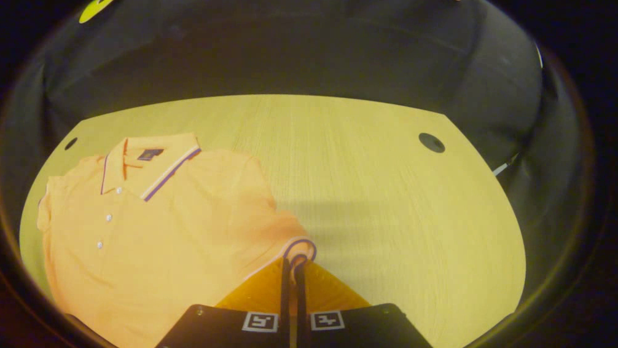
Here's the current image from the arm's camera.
What's the straight distance from the spot at (278, 130) over to the spot at (187, 182) (cm)? Roughly is fine. Digits only.
15

In this image, is the wooden table located at (389, 195) over 50 cm away from the camera? Answer yes or no.
No.

I want the one farther from the camera, the spot at (195, 273) or the spot at (437, 141).
spot at (437, 141)

Give the pixel coordinates of the orange polo shirt.
(156, 239)

